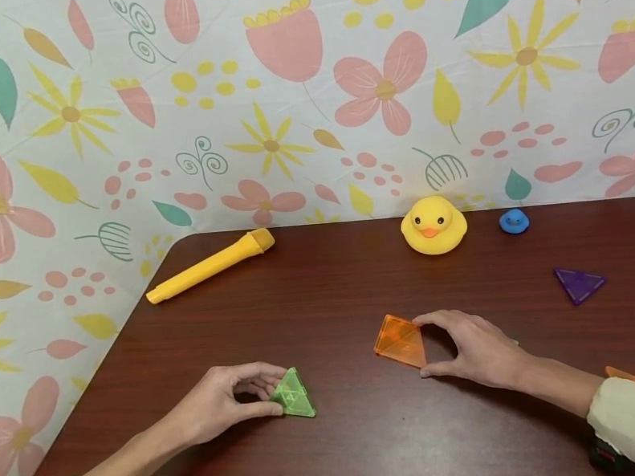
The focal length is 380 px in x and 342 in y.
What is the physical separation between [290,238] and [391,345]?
33.8 cm

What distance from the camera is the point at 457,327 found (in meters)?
0.425

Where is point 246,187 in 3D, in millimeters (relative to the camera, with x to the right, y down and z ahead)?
(-119, -97, 687)

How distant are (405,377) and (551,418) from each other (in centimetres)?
17.6

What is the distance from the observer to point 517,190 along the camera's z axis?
0.602 metres

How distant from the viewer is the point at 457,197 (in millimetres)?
646

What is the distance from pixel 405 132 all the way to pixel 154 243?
20.99 inches

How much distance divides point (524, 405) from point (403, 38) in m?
0.499

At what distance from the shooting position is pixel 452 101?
497 millimetres

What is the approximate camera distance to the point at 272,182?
0.663 m

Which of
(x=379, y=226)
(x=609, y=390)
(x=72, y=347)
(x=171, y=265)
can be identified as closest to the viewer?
(x=609, y=390)

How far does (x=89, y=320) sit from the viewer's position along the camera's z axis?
2.090ft

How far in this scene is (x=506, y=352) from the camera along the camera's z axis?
390 mm

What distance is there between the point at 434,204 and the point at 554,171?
20.0cm

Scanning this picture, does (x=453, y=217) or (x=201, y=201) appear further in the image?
(x=201, y=201)

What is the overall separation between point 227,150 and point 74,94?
8.45 inches

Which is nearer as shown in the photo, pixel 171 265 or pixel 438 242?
pixel 438 242

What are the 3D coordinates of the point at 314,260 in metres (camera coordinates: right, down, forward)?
(-0.003, 0.046, 0.692)

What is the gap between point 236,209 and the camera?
750mm

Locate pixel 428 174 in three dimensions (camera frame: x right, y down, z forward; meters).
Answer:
(0.184, -0.117, 0.613)

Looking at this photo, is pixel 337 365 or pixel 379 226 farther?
pixel 379 226

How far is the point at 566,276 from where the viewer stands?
499 millimetres

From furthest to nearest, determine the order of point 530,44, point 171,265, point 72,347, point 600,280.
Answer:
point 171,265, point 72,347, point 600,280, point 530,44
